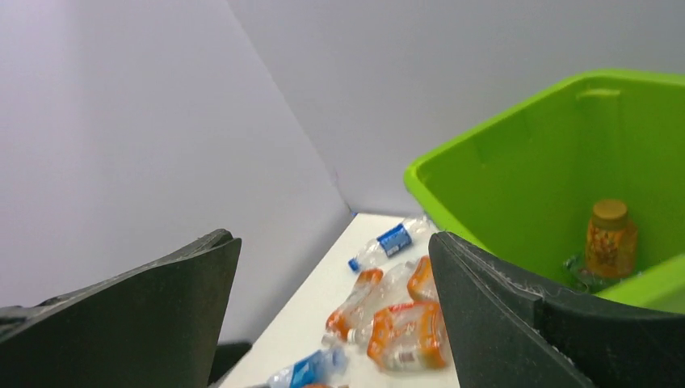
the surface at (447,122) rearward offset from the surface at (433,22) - 114 mm
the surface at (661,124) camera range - 386 mm
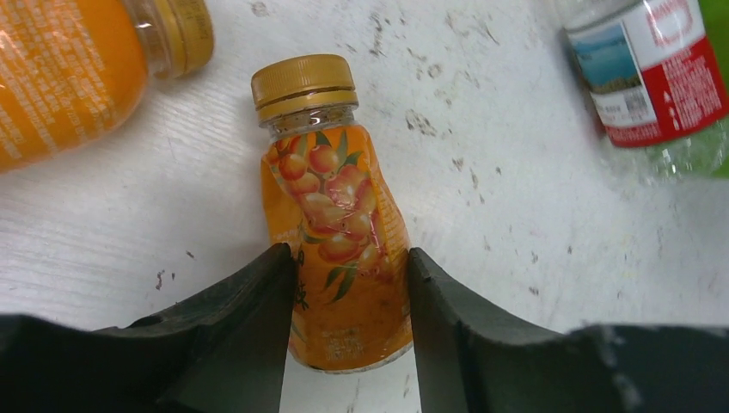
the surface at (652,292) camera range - 329 mm
